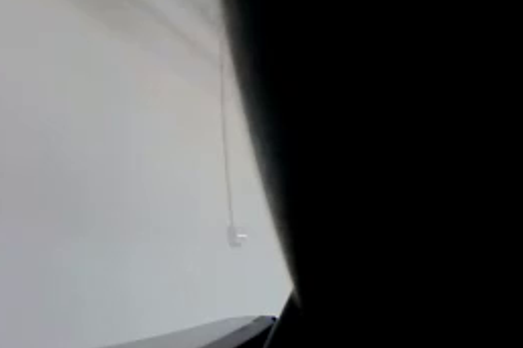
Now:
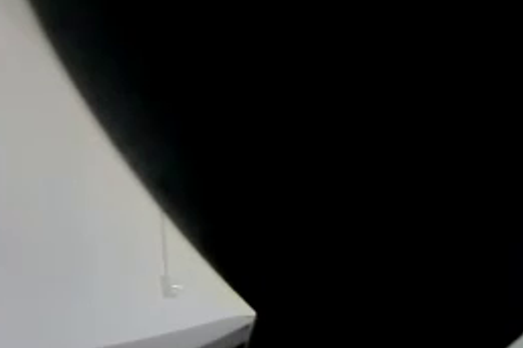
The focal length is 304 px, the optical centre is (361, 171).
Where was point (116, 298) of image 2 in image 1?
[185, 251]
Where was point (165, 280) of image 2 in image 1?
[230, 232]
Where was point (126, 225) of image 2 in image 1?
[193, 183]
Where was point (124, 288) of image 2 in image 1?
[192, 242]
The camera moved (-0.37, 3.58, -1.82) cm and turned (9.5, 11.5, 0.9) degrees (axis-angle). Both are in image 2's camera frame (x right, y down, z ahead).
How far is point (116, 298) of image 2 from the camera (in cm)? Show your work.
Same point in image 1: (185, 251)
Lens distortion: too large to triangulate
Estimated depth ≈ 86.5 cm
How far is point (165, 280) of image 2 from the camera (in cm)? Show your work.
Same point in image 1: (230, 232)
Lens distortion: too large to triangulate
Estimated depth ≈ 117.9 cm
